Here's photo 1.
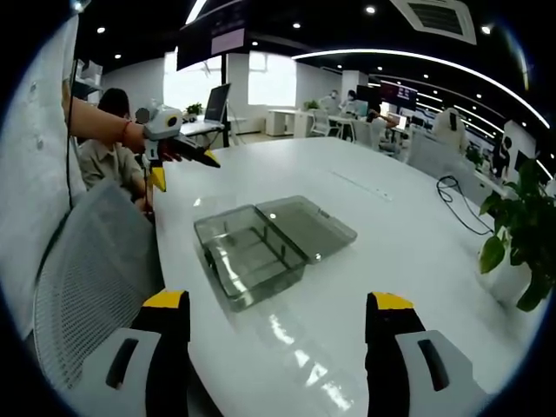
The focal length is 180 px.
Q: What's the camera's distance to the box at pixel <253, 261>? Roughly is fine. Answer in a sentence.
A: Along the camera's viewing axis, the box at pixel <253, 261> is 28 cm out.
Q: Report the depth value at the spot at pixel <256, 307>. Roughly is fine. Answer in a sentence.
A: From where the picture was taken, the spot at pixel <256, 307> is about 22 cm away.
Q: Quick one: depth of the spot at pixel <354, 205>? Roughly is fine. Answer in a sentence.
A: Seen from the camera, the spot at pixel <354, 205> lies at a depth of 44 cm.
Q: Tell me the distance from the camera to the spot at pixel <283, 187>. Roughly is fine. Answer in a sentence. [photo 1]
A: By my estimate, the spot at pixel <283, 187> is 51 cm from the camera.
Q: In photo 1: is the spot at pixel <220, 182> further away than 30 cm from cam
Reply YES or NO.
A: YES
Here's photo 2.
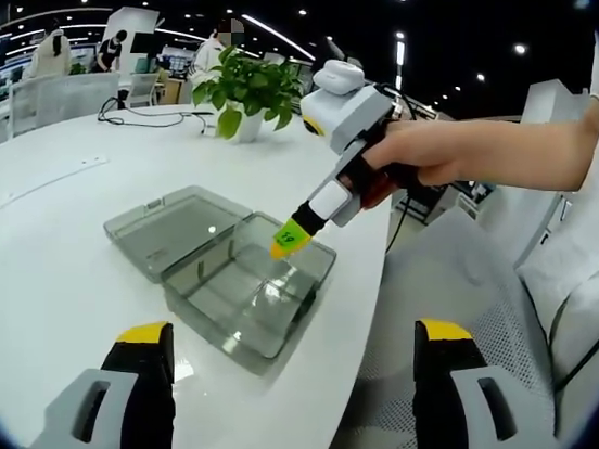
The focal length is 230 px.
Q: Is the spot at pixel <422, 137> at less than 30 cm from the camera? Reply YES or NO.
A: YES
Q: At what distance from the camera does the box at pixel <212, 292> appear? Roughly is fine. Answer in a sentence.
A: In this image, the depth of the box at pixel <212, 292> is roughly 22 cm.
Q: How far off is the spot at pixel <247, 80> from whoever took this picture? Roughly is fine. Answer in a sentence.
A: The camera sees the spot at pixel <247, 80> at a depth of 55 cm.
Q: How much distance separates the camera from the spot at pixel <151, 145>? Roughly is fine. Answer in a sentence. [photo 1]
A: The camera's distance to the spot at pixel <151, 145> comes out to 27 cm.
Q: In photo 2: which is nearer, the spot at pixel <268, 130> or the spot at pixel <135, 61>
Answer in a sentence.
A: In the comparison between the spot at pixel <268, 130> and the spot at pixel <135, 61>, the closer to the camera is the spot at pixel <268, 130>.
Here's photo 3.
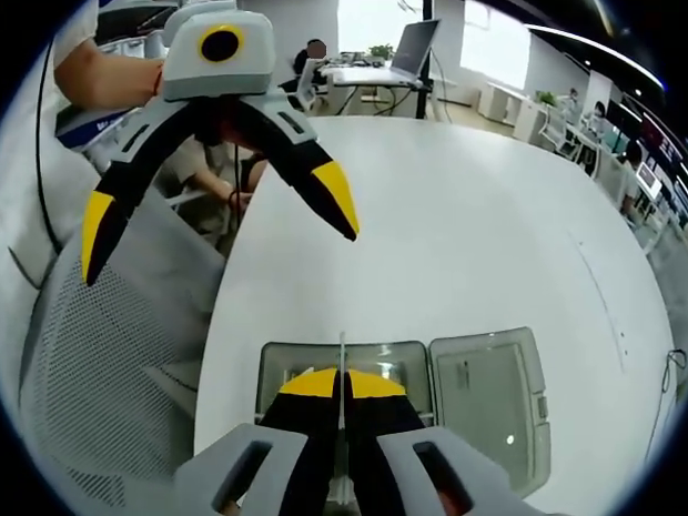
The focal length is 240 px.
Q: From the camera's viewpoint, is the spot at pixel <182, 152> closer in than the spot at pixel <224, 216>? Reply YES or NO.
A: YES
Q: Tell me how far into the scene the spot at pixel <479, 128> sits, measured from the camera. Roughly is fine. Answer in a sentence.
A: From the lens, the spot at pixel <479, 128> is about 273 cm away.
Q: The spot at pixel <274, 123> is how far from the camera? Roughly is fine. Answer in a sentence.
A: Along the camera's viewing axis, the spot at pixel <274, 123> is 13 cm out.
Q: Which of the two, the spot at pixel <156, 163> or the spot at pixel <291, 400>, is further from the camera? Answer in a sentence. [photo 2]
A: Of the pair the spot at pixel <156, 163> and the spot at pixel <291, 400>, the one farther out is the spot at pixel <156, 163>.
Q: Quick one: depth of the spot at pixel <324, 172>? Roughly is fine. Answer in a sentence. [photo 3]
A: By my estimate, the spot at pixel <324, 172> is 13 cm from the camera.
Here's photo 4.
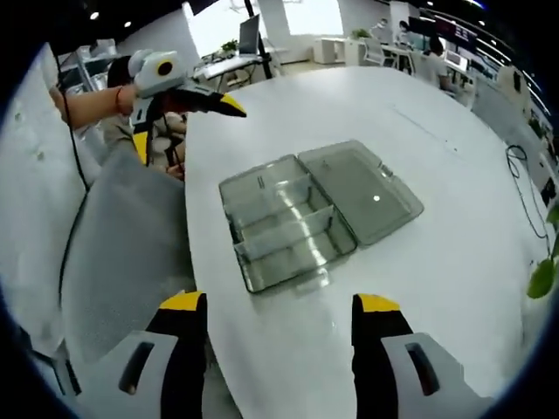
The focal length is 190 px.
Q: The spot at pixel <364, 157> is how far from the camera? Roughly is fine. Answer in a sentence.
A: Measured from the camera, the spot at pixel <364, 157> is 26 cm away.
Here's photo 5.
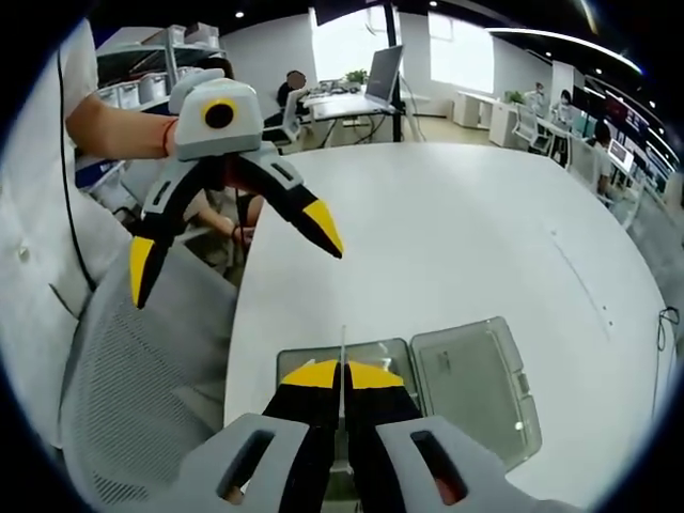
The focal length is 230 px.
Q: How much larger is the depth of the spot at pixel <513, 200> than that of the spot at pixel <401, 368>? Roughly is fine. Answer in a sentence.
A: The additional distance from the camera to the spot at pixel <513, 200>, beyond the spot at pixel <401, 368>, is 21 cm.
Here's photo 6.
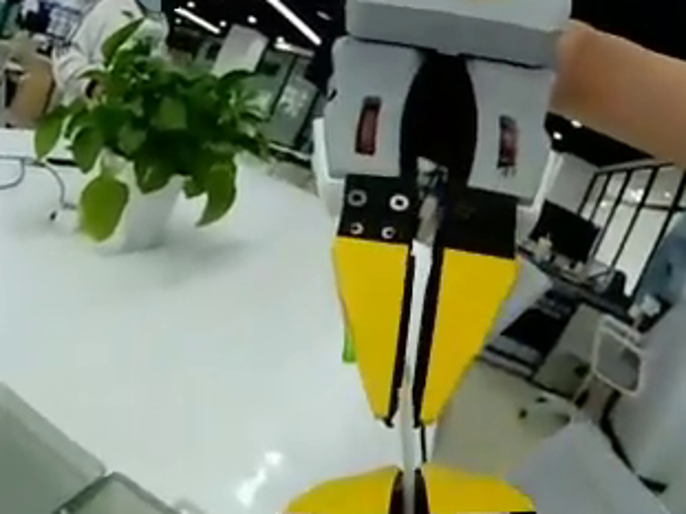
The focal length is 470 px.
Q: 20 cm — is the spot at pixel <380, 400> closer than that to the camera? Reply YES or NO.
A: YES
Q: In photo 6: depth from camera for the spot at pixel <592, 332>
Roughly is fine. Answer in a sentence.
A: In camera coordinates, the spot at pixel <592, 332> has a depth of 257 cm.
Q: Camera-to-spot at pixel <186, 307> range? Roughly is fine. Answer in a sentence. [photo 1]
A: The spot at pixel <186, 307> has a depth from the camera of 9 cm.
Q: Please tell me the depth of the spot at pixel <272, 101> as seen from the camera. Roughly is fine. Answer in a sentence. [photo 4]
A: The spot at pixel <272, 101> appears at a camera distance of 49 cm.
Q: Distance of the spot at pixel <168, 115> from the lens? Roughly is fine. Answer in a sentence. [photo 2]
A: The distance between the lens and the spot at pixel <168, 115> is 77 cm.
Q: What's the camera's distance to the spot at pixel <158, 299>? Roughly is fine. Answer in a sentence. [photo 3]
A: Measured from the camera, the spot at pixel <158, 299> is 18 cm away.
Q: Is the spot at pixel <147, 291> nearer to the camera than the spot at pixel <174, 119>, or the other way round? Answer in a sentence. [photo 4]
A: In the comparison between the spot at pixel <174, 119> and the spot at pixel <147, 291>, the closer to the camera is the spot at pixel <147, 291>.
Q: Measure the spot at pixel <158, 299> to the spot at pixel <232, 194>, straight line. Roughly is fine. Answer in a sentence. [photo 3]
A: A straight line from the spot at pixel <158, 299> to the spot at pixel <232, 194> would be 55 cm long.
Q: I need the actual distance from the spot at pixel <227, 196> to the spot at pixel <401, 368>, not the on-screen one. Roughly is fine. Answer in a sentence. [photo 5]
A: The spot at pixel <227, 196> and the spot at pixel <401, 368> are 89 cm apart.
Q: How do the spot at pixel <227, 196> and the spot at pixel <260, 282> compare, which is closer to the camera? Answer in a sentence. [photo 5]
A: Looking at the spot at pixel <227, 196> and the spot at pixel <260, 282>, what sits nearer the lens is the spot at pixel <260, 282>.
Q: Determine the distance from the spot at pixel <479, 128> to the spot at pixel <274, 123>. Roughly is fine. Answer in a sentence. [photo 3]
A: The distance separating the spot at pixel <479, 128> and the spot at pixel <274, 123> is roughly 384 cm.
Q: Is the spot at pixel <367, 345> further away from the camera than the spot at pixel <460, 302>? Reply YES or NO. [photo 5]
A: NO
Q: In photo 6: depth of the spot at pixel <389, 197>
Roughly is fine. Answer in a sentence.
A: The spot at pixel <389, 197> is at a depth of 13 cm.
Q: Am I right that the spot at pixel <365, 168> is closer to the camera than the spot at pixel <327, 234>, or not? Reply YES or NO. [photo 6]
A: YES
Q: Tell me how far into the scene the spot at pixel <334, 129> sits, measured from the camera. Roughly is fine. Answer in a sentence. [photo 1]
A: The spot at pixel <334, 129> appears at a camera distance of 337 cm.
